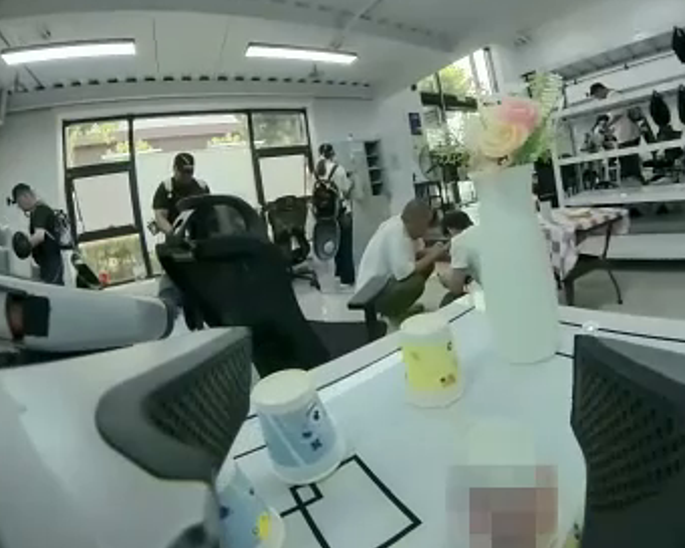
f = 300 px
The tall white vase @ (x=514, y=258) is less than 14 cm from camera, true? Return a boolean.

False

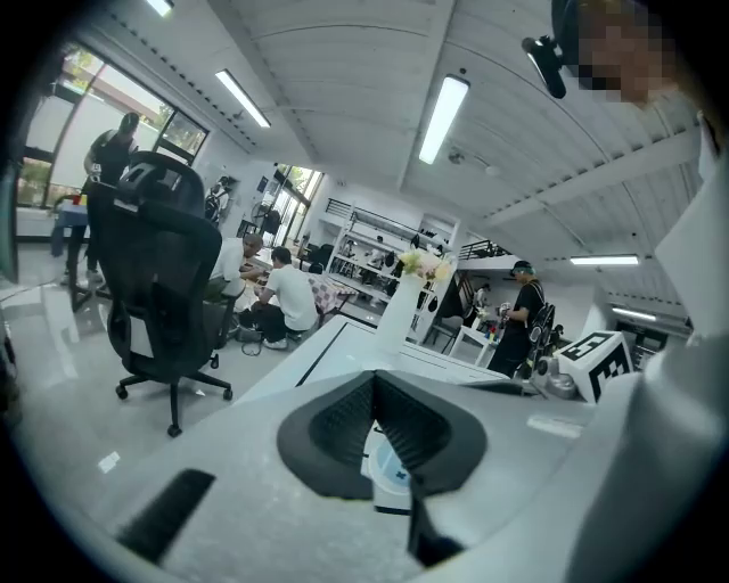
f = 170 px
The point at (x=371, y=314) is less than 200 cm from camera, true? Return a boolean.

False

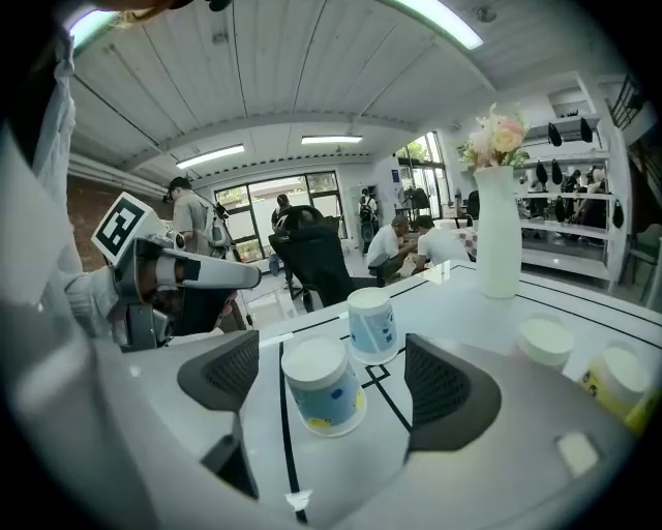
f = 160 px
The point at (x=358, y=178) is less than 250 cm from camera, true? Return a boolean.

False

